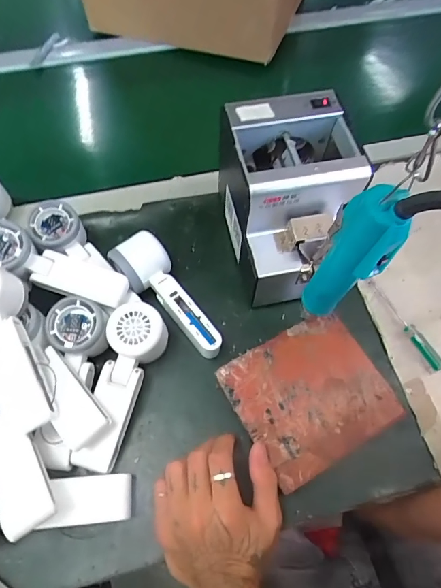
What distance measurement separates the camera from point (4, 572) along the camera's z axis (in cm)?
35.4

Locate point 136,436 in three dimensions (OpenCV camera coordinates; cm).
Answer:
(-8.7, 14.7, 40.7)

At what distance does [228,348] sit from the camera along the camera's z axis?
455 millimetres

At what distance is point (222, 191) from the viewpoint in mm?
534

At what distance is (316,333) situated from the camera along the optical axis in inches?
16.51

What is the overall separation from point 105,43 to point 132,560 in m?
0.79

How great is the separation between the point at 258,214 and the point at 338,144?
147mm

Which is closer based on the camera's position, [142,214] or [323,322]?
[323,322]

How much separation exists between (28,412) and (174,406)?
143 mm

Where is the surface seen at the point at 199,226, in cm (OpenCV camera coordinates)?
(-2.8, -9.0, 52.1)

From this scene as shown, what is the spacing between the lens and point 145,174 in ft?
3.60

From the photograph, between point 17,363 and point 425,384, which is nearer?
point 17,363

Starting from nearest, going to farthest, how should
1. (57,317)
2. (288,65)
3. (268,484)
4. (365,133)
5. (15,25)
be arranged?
(268,484) → (57,317) → (288,65) → (15,25) → (365,133)

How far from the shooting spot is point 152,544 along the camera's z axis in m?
0.37

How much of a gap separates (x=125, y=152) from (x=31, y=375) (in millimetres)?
799

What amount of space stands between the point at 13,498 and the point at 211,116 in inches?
31.42

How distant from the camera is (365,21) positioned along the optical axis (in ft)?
2.64

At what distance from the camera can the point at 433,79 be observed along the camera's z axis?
3.327 ft

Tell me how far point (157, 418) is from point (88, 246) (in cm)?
21.8

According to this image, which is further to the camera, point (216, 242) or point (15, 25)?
point (15, 25)

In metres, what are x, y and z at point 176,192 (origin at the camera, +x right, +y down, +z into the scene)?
(-0.062, -0.143, 0.555)

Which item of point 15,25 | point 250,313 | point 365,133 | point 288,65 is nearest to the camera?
point 250,313

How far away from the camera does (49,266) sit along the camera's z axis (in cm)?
43.6
